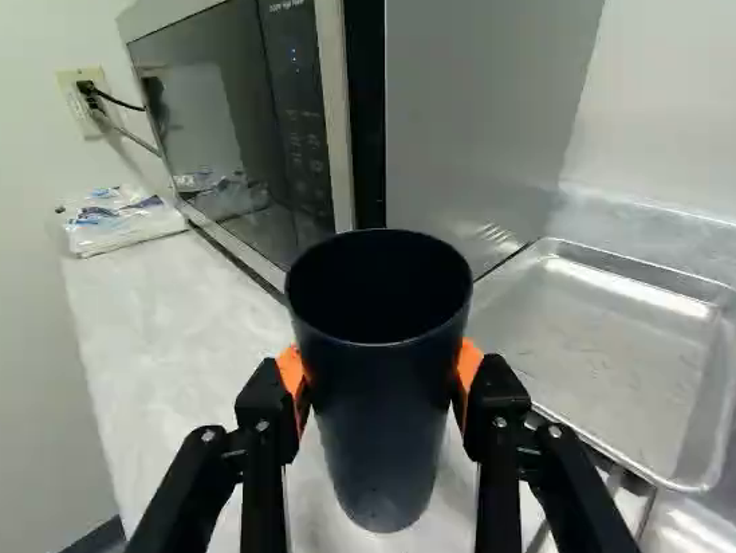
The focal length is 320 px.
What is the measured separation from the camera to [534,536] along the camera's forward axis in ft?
0.617

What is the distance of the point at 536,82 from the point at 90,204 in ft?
2.477

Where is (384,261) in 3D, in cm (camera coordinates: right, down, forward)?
(0.8, -0.7, 16.1)

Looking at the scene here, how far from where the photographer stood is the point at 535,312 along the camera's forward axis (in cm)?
37.9

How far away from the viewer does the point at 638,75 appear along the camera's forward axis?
1.292 ft

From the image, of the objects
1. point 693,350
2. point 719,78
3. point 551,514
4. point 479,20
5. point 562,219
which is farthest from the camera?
point 562,219

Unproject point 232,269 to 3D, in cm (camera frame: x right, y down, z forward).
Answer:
(-20.5, -1.0, 49.7)

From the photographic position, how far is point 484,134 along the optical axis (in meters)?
0.283

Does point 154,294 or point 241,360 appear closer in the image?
point 241,360

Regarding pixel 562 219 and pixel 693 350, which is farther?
pixel 562 219

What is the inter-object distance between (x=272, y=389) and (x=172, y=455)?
0.192 metres

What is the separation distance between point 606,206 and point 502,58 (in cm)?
31.1

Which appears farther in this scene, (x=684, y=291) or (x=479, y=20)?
(x=684, y=291)

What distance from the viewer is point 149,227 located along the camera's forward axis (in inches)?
23.08

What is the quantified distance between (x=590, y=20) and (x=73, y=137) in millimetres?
802

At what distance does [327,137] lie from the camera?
0.675 feet

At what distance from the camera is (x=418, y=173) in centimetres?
24.3

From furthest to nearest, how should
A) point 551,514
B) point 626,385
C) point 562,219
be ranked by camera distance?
1. point 562,219
2. point 626,385
3. point 551,514

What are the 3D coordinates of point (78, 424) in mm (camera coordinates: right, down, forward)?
(-704, 361, 778)

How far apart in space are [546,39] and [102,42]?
70.0 centimetres

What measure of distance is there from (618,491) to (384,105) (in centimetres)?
29.9

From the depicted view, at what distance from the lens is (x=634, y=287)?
0.413 metres

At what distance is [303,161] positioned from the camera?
0.238 meters
